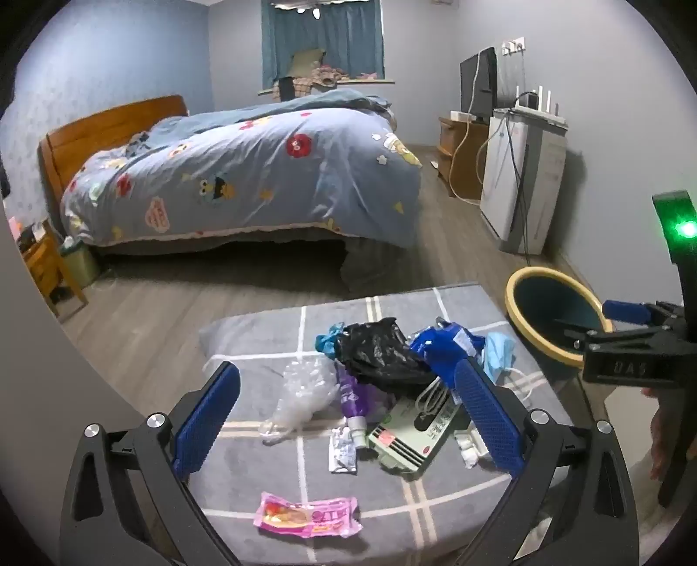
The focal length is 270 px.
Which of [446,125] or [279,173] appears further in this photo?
[446,125]

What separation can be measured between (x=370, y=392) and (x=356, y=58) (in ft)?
11.949

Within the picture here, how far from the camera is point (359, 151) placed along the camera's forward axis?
0.663 metres

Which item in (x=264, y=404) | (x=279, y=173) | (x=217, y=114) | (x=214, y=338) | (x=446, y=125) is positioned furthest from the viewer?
(x=446, y=125)

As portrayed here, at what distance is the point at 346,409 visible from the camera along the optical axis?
29.8cm

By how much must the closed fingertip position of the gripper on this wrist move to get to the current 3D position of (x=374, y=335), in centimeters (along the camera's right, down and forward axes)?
(3.3, 2.5, 20.7)

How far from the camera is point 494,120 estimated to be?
92.8 centimetres

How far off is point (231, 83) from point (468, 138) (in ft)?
10.008

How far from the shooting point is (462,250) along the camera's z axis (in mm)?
1042

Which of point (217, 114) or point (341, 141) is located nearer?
point (341, 141)

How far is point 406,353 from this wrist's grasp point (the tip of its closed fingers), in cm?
19.1

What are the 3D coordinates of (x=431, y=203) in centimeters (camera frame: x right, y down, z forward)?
(47.5, -48.6, 144.6)

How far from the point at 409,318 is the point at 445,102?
10.193ft

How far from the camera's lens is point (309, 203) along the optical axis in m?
0.748

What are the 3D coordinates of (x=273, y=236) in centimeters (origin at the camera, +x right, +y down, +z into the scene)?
(-25.2, -17.2, 86.1)

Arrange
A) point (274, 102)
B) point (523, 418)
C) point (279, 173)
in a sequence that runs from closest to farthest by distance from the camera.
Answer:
point (523, 418)
point (279, 173)
point (274, 102)

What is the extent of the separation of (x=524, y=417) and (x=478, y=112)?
1689mm

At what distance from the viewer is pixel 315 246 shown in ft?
3.596

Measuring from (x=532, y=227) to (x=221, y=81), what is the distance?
3.758 meters

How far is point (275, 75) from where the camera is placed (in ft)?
8.100

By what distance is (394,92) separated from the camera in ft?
8.033

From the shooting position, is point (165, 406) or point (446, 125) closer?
point (165, 406)

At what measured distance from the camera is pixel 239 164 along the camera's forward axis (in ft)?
2.392

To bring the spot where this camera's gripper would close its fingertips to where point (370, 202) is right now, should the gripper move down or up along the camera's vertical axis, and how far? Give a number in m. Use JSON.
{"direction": "up", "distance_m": 0.268}

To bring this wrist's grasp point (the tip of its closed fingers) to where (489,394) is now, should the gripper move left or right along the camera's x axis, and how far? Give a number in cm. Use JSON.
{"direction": "right", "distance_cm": 5.1}

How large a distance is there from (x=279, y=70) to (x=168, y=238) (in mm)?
3012

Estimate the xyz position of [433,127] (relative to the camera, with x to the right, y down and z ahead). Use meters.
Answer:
(0.997, -1.885, 2.648)
